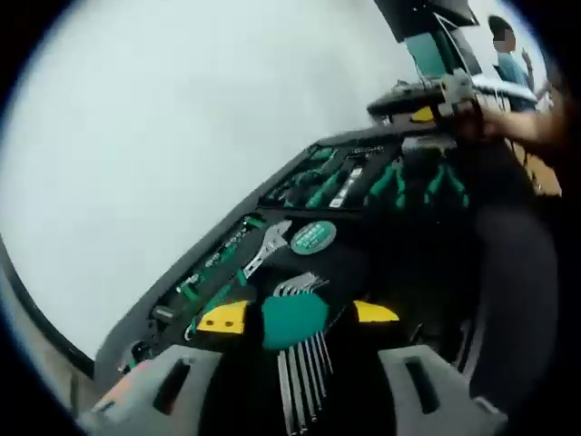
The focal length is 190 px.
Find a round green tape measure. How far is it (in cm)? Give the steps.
Position in the image: (315, 236)
Endpoints: (292, 248), (335, 227)
Span in the image = √((335 − 292)² + (248 − 227)²) = 48 px
Real span ≈ 5.3 cm
Distance from the camera = focal length × real span ÷ span in the image = 190 × 5.3 ÷ 48 = 21.0 cm
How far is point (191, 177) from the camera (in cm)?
46.0
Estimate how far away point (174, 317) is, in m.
0.195
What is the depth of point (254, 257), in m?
0.236
